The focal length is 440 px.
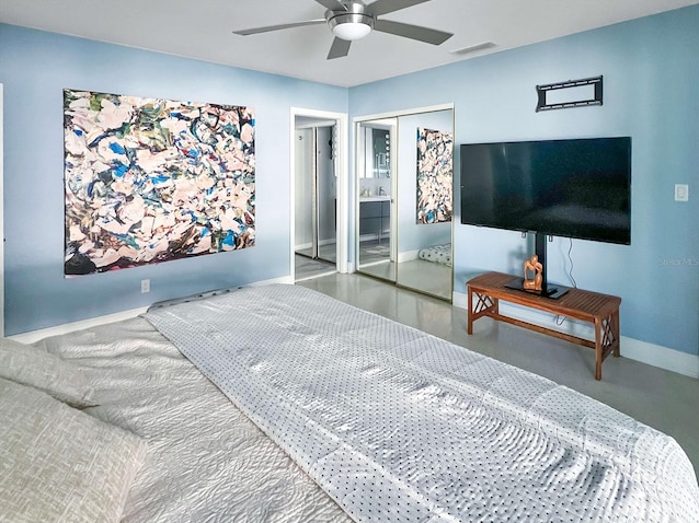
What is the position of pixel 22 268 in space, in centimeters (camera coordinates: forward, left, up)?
(344, 255, -6)

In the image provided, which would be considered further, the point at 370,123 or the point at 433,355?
the point at 370,123

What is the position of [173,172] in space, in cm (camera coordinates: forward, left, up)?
(416, 166, 84)

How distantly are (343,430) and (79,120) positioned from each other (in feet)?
11.6

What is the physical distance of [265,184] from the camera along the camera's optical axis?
4.93 metres

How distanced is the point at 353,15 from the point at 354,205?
3480 mm

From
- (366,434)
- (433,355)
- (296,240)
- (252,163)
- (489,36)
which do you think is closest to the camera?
(366,434)

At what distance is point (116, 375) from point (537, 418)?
1.49 meters

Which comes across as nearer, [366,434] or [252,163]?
[366,434]

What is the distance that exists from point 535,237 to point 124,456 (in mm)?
3498

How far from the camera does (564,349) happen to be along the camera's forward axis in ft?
11.4

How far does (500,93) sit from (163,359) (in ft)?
11.9

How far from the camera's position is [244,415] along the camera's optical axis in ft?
4.67

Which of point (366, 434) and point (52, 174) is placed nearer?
point (366, 434)

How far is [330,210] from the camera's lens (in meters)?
7.37

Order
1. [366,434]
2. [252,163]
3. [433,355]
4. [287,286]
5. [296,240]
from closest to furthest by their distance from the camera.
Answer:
[366,434]
[433,355]
[287,286]
[252,163]
[296,240]

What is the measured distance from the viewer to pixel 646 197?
3174 mm

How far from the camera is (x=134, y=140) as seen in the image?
3883mm

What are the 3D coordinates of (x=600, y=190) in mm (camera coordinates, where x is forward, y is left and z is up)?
(3158, -1801, 507)

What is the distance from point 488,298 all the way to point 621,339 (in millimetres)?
1116

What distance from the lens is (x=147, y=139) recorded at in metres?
3.96

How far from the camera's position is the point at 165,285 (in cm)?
429

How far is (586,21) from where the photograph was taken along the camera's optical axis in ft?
10.5
